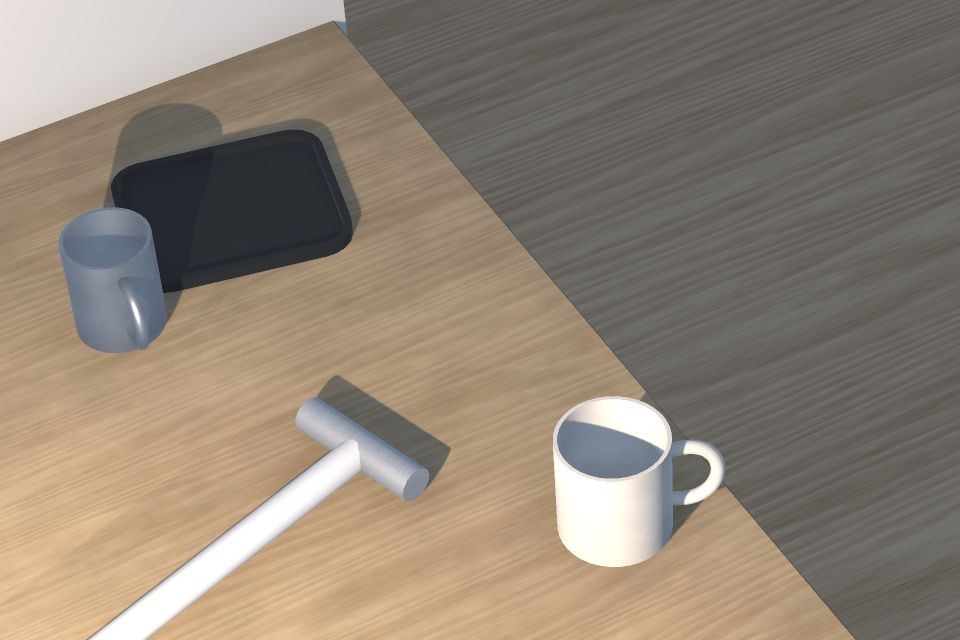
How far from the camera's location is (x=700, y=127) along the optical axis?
3573 mm

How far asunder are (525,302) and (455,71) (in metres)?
1.581

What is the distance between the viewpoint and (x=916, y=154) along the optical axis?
11.519 feet

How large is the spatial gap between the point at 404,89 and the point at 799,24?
21.01 inches

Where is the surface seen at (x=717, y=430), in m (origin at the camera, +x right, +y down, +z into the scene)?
(0.270, 0.126, 3.182)

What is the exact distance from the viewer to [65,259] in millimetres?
2075

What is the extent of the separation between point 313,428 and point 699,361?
4.252 feet

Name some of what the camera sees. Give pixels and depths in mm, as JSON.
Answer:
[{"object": "tray", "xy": [237, 207], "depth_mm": 2233}, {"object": "hammer", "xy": [275, 516], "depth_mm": 1959}]

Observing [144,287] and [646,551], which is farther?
[144,287]

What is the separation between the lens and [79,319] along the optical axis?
6.938 feet

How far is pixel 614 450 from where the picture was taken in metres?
1.970

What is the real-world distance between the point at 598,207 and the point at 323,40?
3.685ft

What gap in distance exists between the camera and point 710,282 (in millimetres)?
3362

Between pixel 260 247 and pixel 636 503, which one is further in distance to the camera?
pixel 260 247

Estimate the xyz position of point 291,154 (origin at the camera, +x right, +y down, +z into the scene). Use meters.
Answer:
(-0.153, -0.135, 2.277)

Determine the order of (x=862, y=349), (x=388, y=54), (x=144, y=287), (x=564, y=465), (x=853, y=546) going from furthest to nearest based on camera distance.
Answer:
(x=388, y=54) → (x=862, y=349) → (x=853, y=546) → (x=144, y=287) → (x=564, y=465)

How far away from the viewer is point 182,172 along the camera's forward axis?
7.441 feet

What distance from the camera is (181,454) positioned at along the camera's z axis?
2.040 meters
